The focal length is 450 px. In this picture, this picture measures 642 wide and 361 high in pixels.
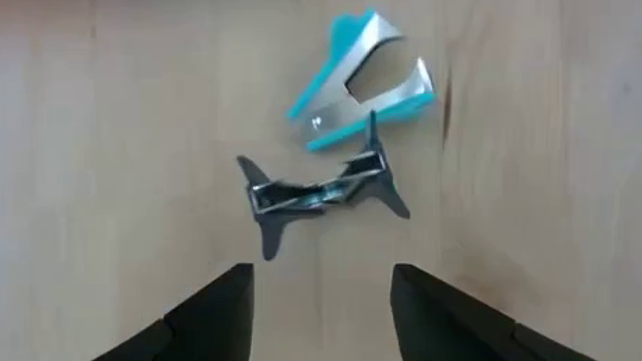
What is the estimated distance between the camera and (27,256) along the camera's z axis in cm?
20.7

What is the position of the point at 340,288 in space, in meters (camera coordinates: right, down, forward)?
(0.008, 0.045, 0.189)

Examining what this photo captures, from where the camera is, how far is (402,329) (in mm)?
98

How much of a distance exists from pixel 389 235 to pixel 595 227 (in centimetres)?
7.7

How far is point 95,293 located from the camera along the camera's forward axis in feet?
0.659

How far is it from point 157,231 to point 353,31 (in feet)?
0.397

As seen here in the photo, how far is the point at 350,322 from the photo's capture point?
0.186 meters

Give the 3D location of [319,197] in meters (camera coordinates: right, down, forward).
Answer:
(-0.001, 0.007, 0.187)

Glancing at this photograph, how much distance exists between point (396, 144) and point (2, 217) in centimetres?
19.5

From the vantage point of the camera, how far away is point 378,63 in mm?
200

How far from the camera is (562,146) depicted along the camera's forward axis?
187 millimetres

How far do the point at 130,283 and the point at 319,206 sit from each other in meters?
0.095

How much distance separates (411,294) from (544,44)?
146 millimetres

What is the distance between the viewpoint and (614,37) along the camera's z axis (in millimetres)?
190

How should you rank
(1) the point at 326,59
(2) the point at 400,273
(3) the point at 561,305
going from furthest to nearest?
(1) the point at 326,59
(3) the point at 561,305
(2) the point at 400,273

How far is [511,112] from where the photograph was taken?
191 millimetres

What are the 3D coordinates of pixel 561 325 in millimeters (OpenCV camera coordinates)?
(91, 55, 178)

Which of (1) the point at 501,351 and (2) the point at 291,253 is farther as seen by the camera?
(2) the point at 291,253

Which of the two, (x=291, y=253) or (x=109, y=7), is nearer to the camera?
(x=291, y=253)

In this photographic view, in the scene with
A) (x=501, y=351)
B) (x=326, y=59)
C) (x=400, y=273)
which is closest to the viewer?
(x=501, y=351)

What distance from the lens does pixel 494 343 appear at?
0.068 m

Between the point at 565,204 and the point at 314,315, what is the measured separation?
4.27 inches

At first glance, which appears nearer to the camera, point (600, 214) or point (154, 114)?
point (600, 214)
